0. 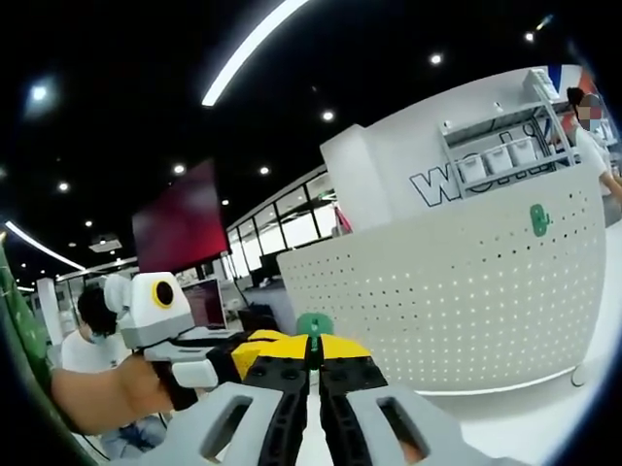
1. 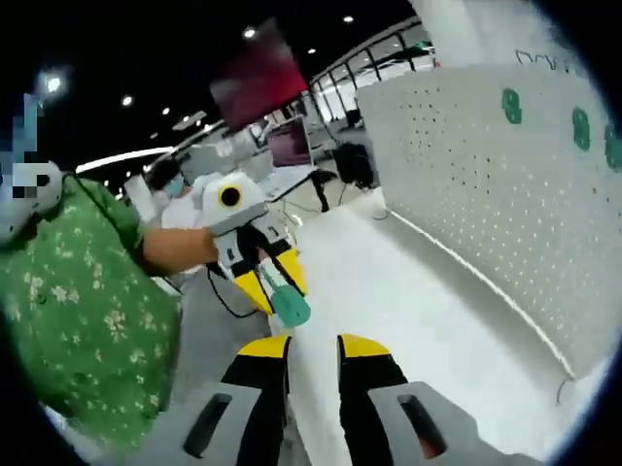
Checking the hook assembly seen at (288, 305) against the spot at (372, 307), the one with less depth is the hook assembly seen at (288, 305).
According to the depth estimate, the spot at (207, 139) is 4.89 m from the camera.
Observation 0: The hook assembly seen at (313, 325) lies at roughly 0.13 m from the camera.
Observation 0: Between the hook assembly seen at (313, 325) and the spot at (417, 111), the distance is 3.03 m.
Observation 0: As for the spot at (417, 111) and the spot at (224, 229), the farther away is the spot at (417, 111).
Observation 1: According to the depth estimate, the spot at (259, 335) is 0.40 m from the camera.
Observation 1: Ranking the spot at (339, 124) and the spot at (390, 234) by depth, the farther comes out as the spot at (339, 124).
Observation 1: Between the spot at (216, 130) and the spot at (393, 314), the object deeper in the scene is the spot at (216, 130).
